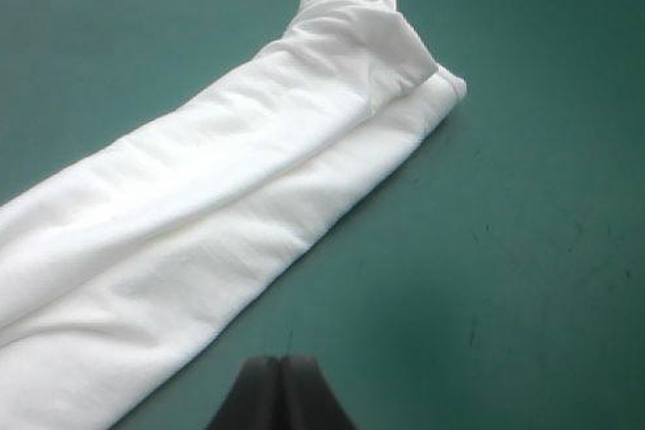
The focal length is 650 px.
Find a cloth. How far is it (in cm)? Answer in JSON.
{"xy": [12, 337], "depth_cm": 33.1}
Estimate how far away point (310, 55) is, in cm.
44.8
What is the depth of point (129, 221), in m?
0.372
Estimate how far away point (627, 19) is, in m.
0.553
